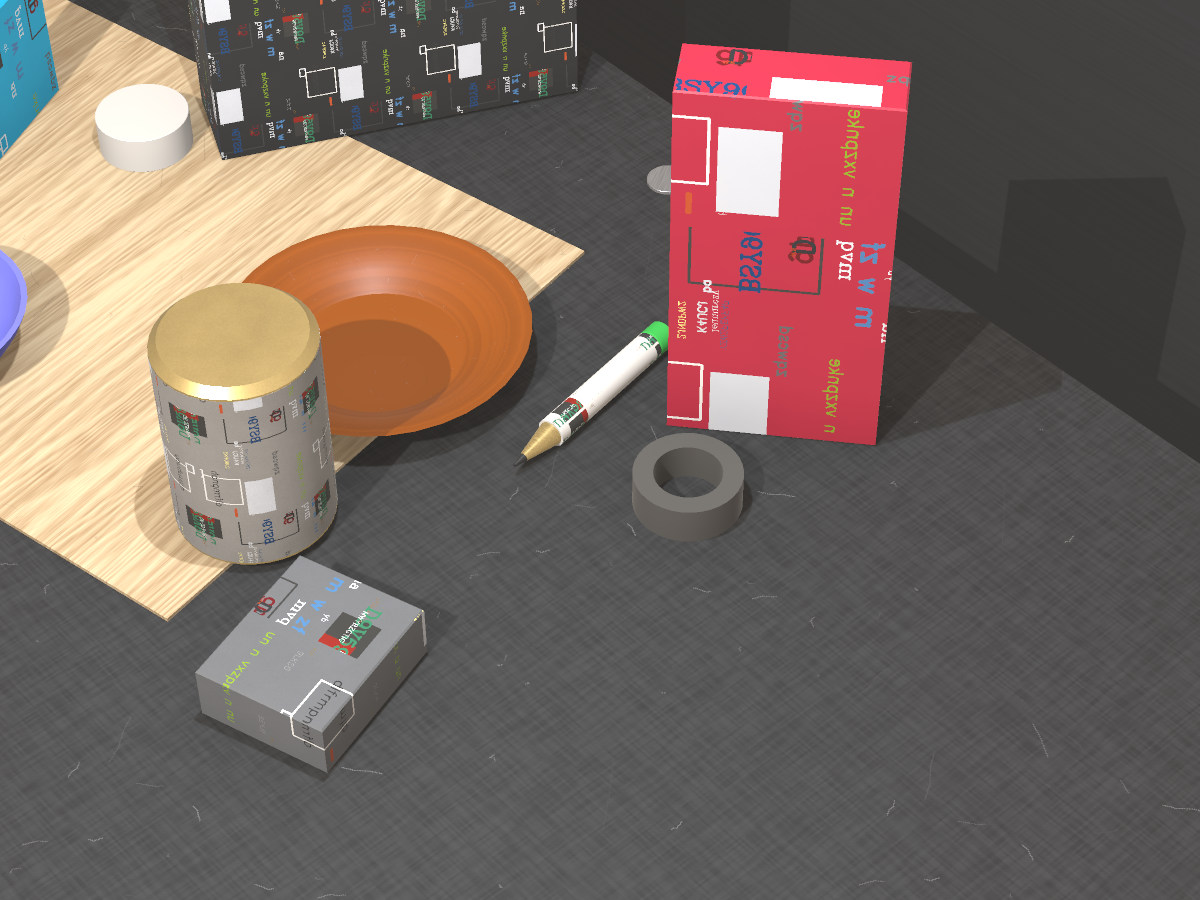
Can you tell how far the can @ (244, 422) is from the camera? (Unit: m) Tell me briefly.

Looks like 1.1 meters.

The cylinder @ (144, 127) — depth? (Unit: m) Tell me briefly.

Roughly 1.4 meters.

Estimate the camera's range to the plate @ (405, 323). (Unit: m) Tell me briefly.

Maybe 1.3 meters.

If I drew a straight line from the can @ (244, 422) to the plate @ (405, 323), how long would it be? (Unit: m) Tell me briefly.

It's about 0.2 meters.

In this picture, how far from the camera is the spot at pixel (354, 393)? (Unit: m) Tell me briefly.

Somewhere near 1.3 meters.

